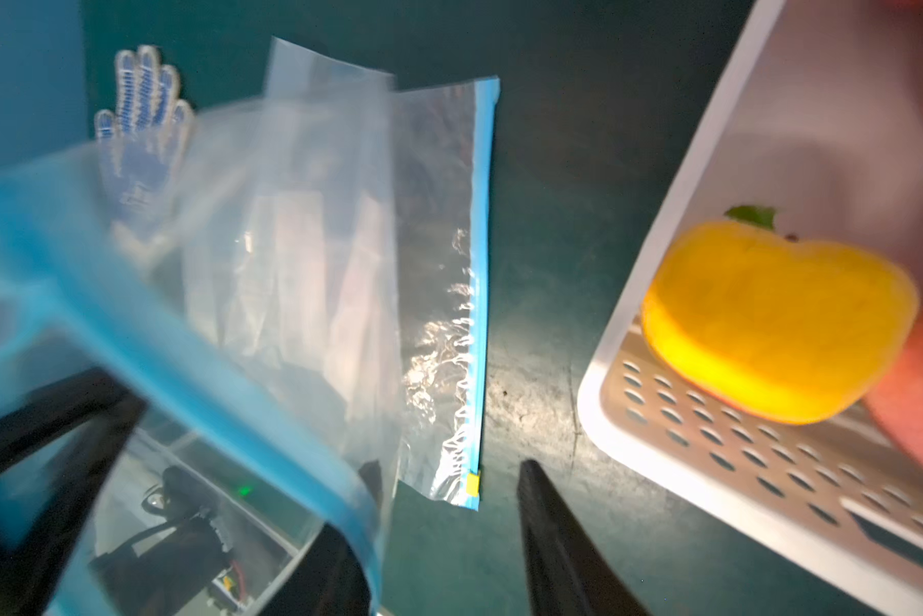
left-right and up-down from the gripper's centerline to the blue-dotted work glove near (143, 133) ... left: 30.8cm; up: 6.4cm
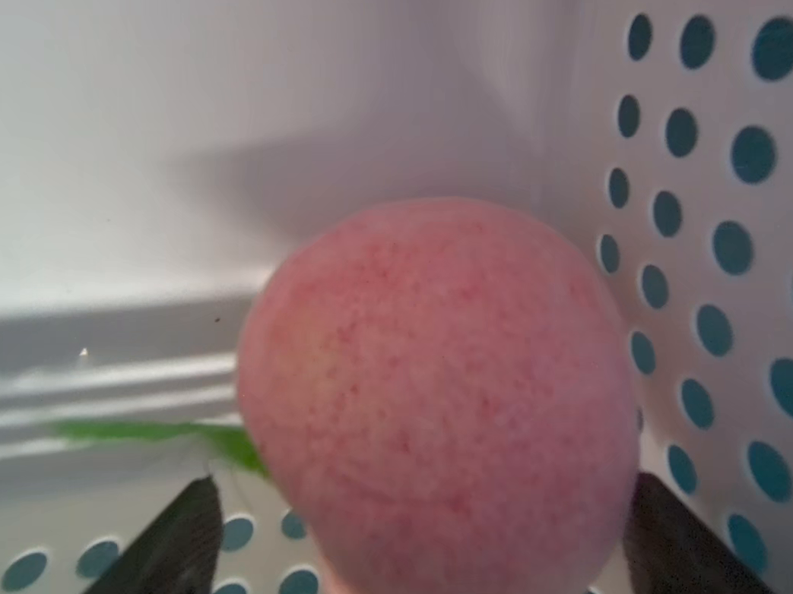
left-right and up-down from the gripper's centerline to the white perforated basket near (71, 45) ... left: 6.6cm; up: 7.3cm
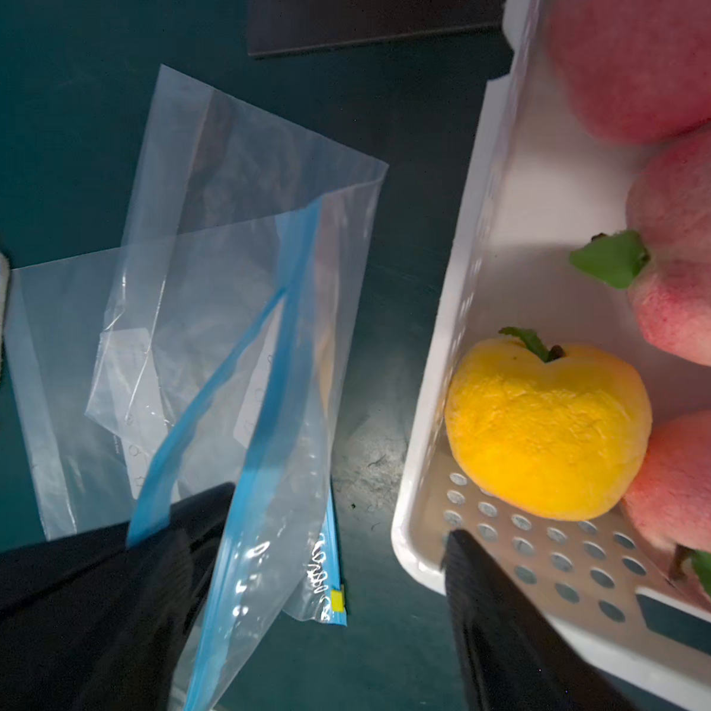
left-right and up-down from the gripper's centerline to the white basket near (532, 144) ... right: 10.4cm; up: 7.9cm
